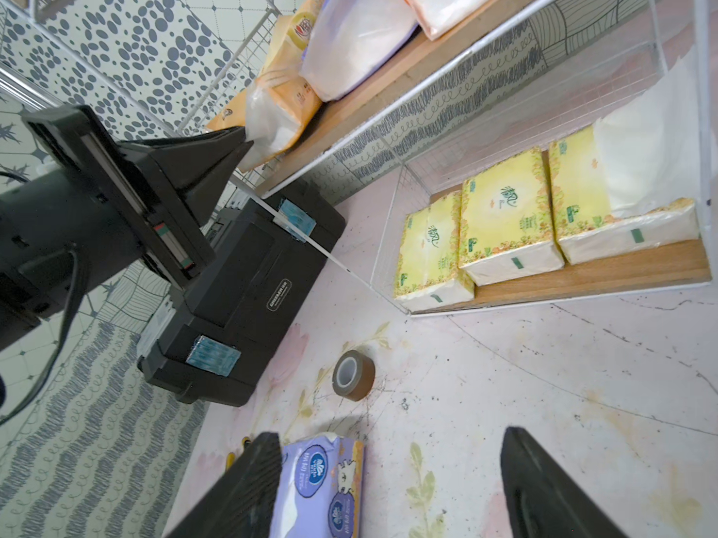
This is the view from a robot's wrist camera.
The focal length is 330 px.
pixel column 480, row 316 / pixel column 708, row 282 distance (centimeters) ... 19.2
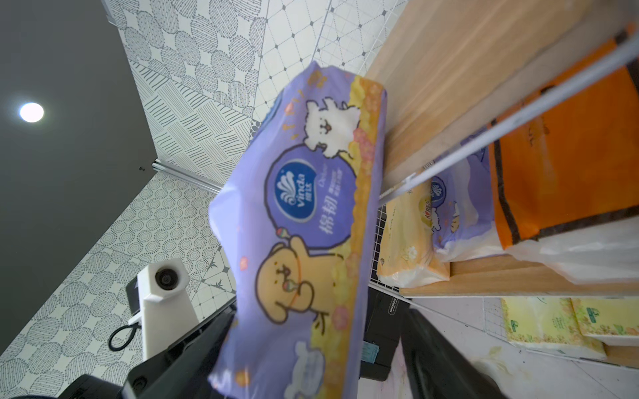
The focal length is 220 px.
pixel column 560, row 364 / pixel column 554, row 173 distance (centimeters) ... 39.1
